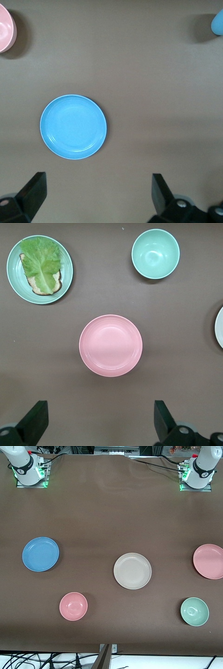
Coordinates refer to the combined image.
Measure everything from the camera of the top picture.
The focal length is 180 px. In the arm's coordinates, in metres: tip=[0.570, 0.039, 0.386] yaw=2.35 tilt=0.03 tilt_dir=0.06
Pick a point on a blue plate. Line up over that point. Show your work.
Blue plate: pixel (73, 127)
Going straight down, the gripper lands at: (110, 114)
Gap right in the picture: about -0.114 m
Gap up in the picture: about -0.037 m
Picture right, in the arm's axes = (cos(yaw), sin(yaw)) = (cos(2.35), sin(2.35)) = (-0.703, 0.711)
Picture up, in the arm's axes = (-sin(yaw), cos(yaw)) = (-0.711, -0.703)
Move = gap right * picture right + gap up * picture up = -0.114 * (-0.703, 0.711) + (-0.037) * (-0.711, -0.703) = (0.106, -0.055) m
Goal = tip + move = (0.570, 0.039) + (0.106, -0.055) = (0.676, -0.016) m
Distance to move = sqrt(0.106^2 + (-0.055)^2) = 0.119 m
Lined up before moving (within 0.02 m)? 0.119 >= 0.02, so no
